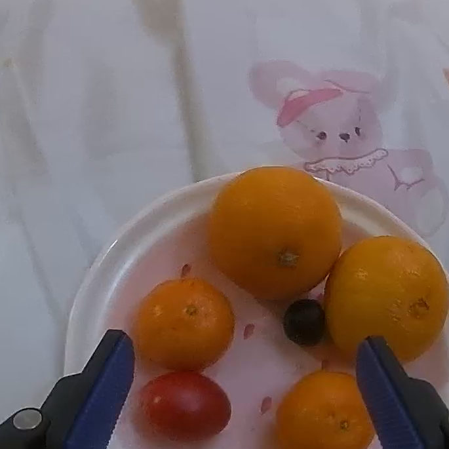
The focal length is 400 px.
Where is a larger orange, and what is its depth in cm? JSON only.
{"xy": [275, 225], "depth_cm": 17.1}
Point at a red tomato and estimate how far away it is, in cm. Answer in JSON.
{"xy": [184, 406], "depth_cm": 15.1}
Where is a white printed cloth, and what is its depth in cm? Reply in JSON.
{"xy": [137, 36], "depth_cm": 26.4}
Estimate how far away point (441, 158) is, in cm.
25.1
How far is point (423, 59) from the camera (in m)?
0.297
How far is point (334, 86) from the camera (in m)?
0.271
